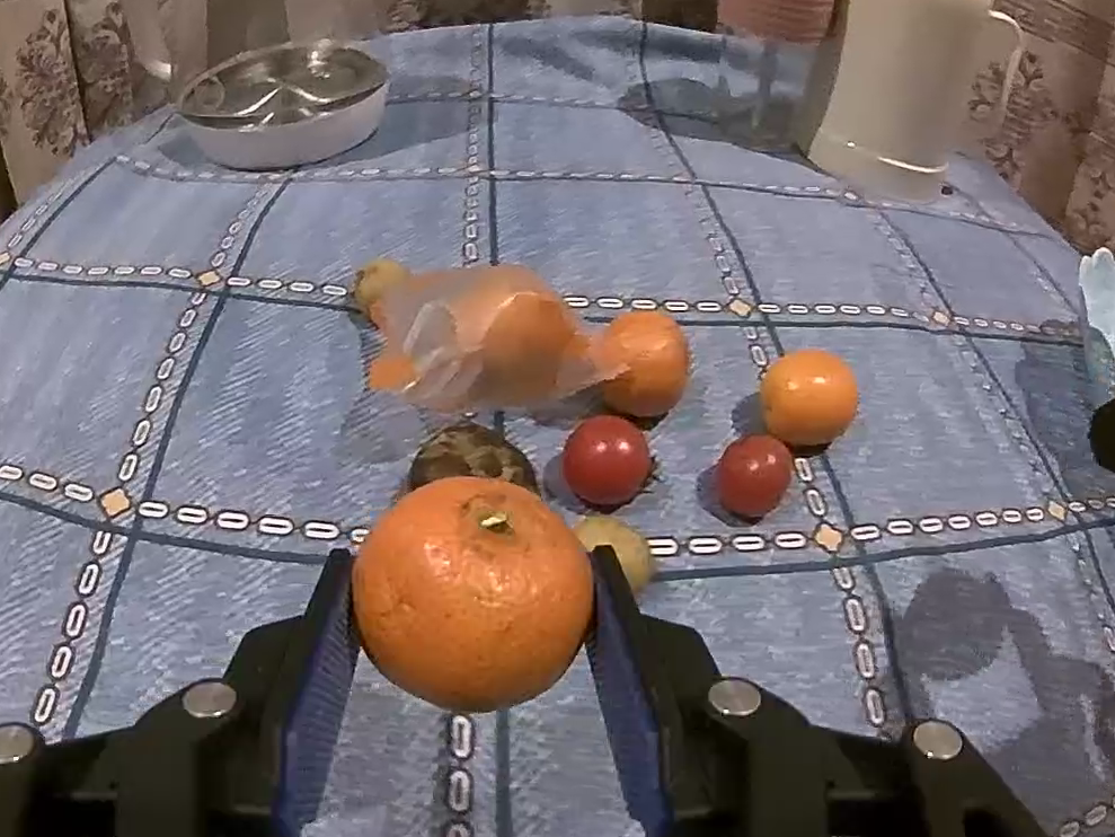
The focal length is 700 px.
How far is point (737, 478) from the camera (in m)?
0.221
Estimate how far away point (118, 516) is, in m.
0.220
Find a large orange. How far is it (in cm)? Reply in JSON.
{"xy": [468, 579], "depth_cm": 9.8}
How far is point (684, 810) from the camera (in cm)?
6.2
